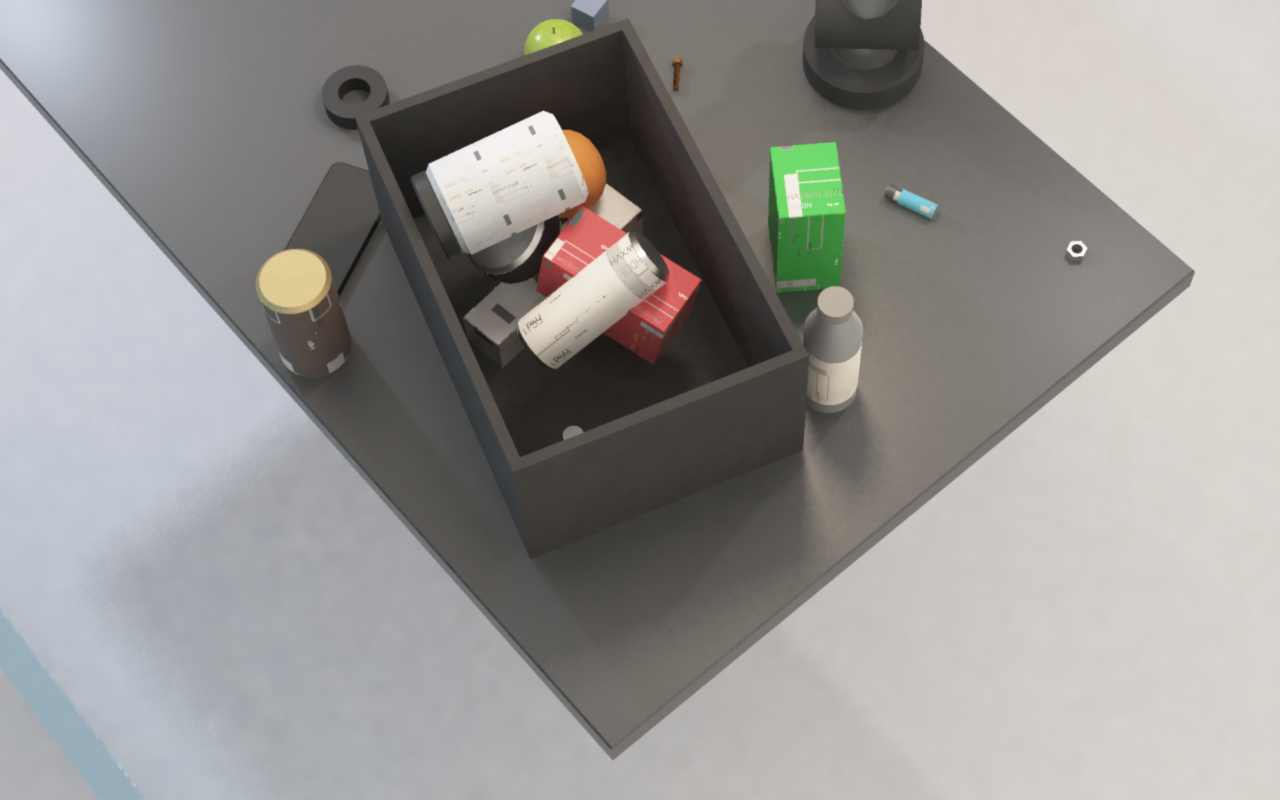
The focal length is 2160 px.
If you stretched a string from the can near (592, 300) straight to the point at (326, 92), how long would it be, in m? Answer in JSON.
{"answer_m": 0.43}
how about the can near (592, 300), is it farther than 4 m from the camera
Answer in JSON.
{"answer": false}
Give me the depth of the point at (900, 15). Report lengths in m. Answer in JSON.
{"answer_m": 1.98}
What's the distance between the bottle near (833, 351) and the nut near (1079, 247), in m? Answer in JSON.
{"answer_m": 0.31}
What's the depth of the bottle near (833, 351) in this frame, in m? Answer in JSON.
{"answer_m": 1.83}
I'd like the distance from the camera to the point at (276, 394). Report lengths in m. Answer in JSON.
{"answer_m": 2.81}
